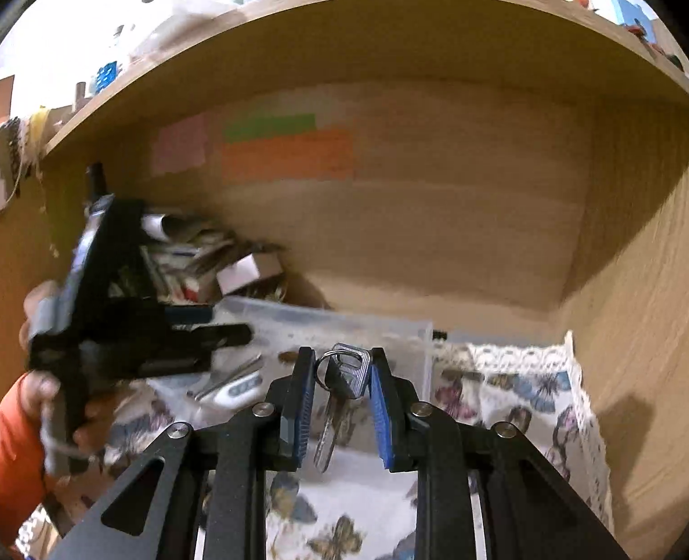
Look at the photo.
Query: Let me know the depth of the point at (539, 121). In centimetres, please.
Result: ~23.3 centimetres
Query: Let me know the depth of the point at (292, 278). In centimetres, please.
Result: ~43.8 centimetres
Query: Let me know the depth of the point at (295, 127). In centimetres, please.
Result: ~32.5 centimetres
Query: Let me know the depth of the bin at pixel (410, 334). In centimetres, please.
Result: ~28.9 centimetres
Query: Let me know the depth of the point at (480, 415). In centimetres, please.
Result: ~24.7 centimetres
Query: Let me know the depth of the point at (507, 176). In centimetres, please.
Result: ~28.2 centimetres
